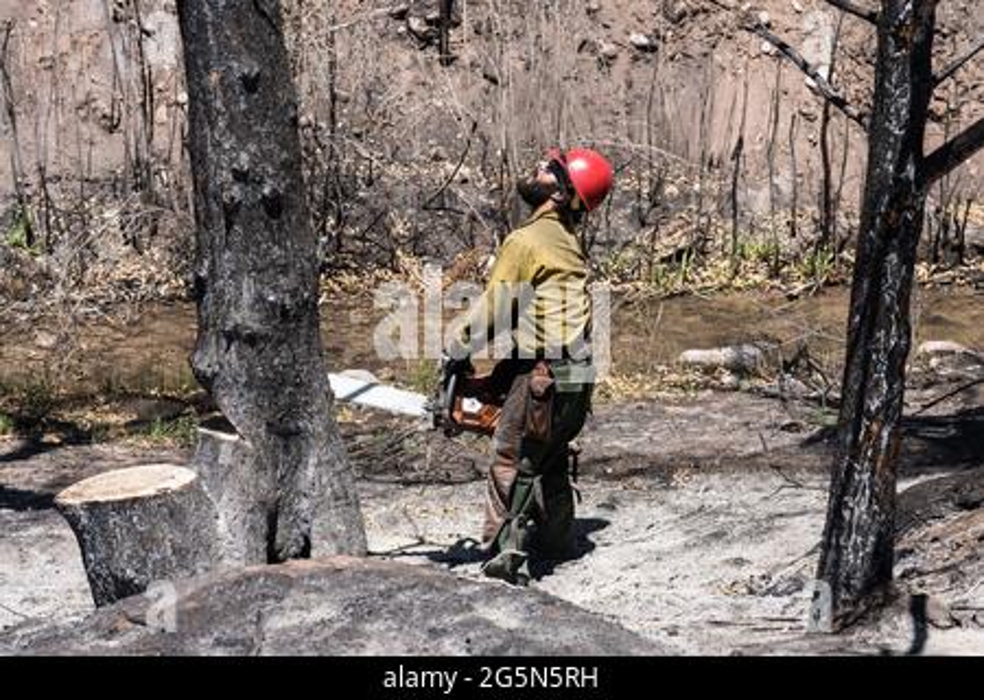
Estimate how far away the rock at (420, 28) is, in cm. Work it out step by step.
Opposite edges: (407, 17), (436, 40)
Real size ≈ 31.9 cm
Size in pixels = √((436 − 407)² + (40 − 17)²) = 37 px
Focal length ≈ 2710 px
Depth = focal length × real size / size in pixels = 2710 × 31.9 / 37 = 2336.5 cm
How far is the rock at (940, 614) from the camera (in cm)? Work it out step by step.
Opposite edges: (928, 594), (945, 629)
Real size ≈ 13.0 cm
Size in pixels = √((945 − 928)² + (629 − 594)²) = 39 px
Depth = focal length × real size / size in pixels = 2710 × 13.0 / 39 = 903.3 cm
